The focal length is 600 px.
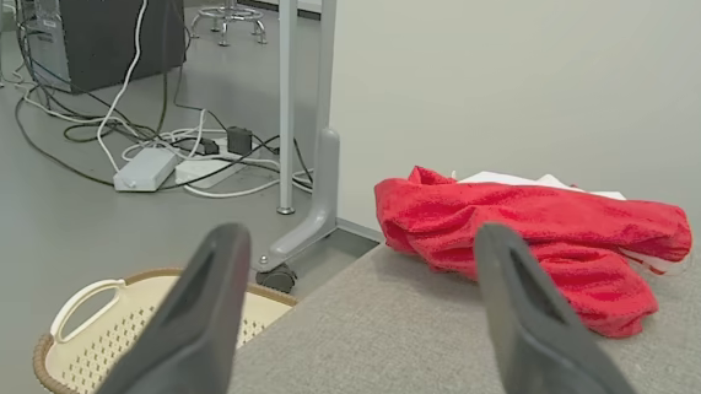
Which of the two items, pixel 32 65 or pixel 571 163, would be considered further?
pixel 32 65

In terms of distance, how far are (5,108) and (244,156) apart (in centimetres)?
76.8

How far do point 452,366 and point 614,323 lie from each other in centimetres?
9.9

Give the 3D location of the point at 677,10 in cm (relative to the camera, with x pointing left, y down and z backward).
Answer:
(-40.7, -23.3, -72.6)

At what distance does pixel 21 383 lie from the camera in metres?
0.79

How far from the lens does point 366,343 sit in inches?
13.76

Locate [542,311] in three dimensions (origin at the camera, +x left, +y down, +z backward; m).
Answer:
(-0.027, 0.016, -0.084)

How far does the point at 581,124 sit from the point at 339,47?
420mm

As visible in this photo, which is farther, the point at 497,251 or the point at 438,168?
the point at 438,168

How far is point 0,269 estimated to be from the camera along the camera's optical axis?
1.05m

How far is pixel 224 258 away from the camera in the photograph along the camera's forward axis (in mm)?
97

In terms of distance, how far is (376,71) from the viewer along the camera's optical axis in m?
1.01

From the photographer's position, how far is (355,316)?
37.2 cm

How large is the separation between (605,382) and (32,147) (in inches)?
69.78

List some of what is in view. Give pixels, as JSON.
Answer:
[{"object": "garment", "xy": [543, 242]}]

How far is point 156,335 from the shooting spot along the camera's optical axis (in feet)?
0.27

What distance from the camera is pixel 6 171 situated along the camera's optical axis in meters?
1.45
